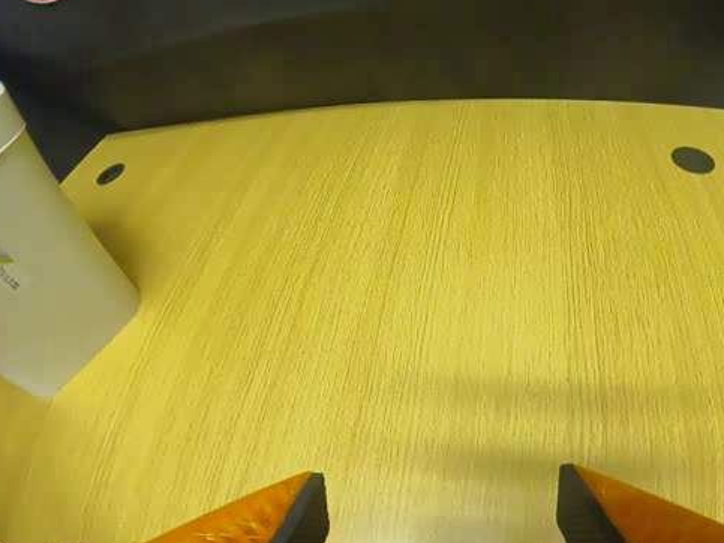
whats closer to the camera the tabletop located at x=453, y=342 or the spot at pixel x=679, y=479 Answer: the spot at pixel x=679, y=479
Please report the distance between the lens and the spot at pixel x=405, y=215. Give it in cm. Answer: ~47.6 centimetres
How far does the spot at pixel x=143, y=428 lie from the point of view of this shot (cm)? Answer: ~37.0 centimetres
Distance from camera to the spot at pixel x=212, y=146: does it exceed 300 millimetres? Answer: yes
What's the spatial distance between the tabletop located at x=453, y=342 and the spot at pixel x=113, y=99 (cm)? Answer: ~70.1 centimetres
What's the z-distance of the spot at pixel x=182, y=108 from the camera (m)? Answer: ~0.686 metres
